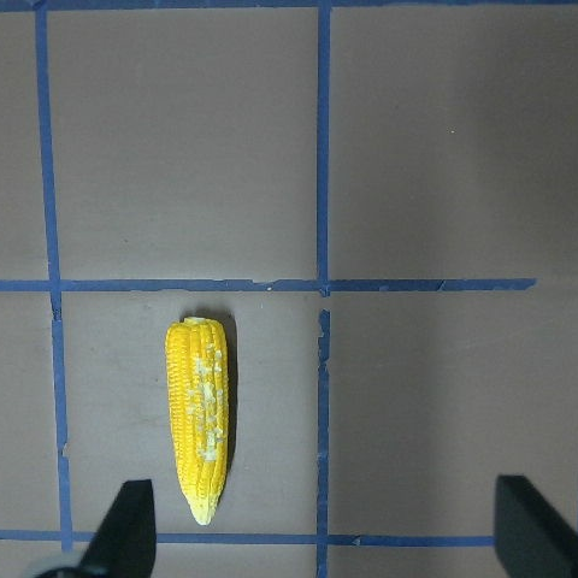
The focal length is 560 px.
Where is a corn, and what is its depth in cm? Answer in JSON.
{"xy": [196, 349], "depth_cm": 45.4}
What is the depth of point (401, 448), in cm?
50.8
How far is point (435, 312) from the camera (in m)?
0.49
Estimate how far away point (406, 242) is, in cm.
48.5
